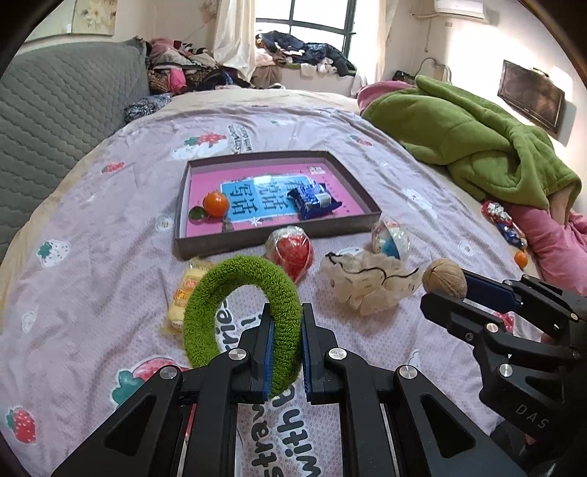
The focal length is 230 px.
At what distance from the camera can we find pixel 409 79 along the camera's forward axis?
6.841 ft

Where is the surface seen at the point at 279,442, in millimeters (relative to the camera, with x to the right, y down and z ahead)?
(-9, 159, 139)

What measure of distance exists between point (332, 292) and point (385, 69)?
3.348 metres

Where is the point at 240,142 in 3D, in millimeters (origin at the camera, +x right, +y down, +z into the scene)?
(-126, -277, 521)

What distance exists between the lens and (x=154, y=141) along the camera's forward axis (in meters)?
0.521

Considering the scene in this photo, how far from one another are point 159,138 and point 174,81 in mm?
1201

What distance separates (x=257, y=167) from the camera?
440mm

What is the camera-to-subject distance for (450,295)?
4.12 inches

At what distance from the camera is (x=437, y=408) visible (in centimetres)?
4.7

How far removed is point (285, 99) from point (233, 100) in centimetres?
28.6

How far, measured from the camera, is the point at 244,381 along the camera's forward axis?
0.070 metres

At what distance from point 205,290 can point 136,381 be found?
0.469ft

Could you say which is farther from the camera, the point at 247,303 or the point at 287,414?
the point at 247,303

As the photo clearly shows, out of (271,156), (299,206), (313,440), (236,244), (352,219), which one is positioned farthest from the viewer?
(271,156)

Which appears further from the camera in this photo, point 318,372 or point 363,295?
point 363,295

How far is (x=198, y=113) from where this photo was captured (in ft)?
2.317

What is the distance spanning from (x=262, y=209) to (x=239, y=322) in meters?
0.190

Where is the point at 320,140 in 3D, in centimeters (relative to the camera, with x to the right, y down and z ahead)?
(8.5, -30.7, 57.1)

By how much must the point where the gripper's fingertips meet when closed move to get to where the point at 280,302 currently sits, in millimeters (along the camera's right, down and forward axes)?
(-4, -11, -23)

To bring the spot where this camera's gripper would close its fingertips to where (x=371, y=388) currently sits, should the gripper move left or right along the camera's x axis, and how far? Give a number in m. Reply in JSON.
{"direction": "right", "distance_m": 0.027}

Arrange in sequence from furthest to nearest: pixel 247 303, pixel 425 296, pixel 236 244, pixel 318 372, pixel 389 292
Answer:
pixel 236 244 > pixel 247 303 > pixel 389 292 > pixel 425 296 > pixel 318 372

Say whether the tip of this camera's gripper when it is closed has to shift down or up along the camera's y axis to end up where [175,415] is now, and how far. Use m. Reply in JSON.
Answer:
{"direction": "down", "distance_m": 0.018}

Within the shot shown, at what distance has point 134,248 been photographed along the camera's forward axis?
0.858 ft

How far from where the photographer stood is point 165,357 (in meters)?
0.178

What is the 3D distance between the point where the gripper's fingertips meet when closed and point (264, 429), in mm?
113

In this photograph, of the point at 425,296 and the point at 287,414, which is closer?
the point at 425,296
